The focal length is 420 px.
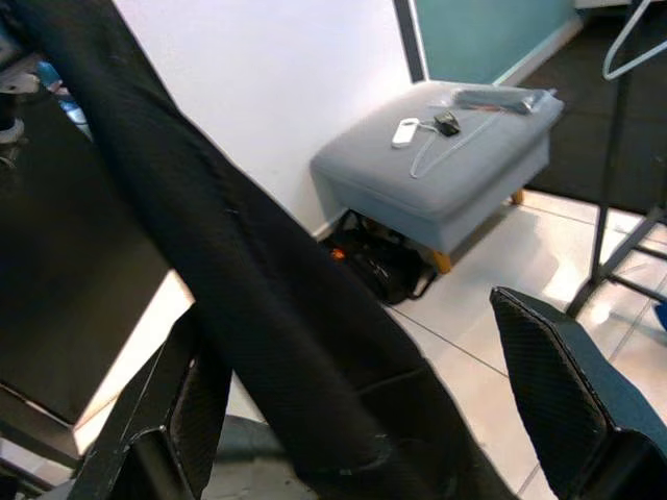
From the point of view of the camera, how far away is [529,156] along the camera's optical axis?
1024mm

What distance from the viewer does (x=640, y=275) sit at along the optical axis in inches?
39.39

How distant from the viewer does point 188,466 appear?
72 mm

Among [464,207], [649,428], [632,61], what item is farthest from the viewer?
[464,207]

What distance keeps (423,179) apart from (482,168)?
0.137m

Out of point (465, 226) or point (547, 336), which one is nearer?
point (547, 336)

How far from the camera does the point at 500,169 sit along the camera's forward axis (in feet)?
3.218

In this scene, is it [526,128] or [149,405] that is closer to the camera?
[149,405]

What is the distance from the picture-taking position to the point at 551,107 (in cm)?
103.5

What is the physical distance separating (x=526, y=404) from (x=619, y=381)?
0.020 metres

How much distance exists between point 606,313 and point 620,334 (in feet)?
0.197

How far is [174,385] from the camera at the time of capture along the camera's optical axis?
7.6 cm

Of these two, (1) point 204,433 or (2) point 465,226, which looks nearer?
(1) point 204,433

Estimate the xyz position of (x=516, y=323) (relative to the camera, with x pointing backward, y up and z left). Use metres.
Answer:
(-0.098, -0.018, -0.042)

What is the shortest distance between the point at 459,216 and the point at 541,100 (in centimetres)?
38.5

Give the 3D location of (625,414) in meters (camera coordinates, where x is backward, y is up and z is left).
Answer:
(-0.069, -0.028, -0.048)

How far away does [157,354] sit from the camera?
0.267 feet

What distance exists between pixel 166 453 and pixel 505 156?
1.047 metres

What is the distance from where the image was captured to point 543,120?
102.1 cm

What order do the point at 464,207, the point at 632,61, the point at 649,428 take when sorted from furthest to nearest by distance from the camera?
the point at 464,207 > the point at 632,61 > the point at 649,428

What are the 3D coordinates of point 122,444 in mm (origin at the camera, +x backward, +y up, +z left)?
(-66, -31, 33)

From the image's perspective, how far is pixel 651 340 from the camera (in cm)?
90.5

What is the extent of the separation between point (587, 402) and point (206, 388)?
7.0 centimetres
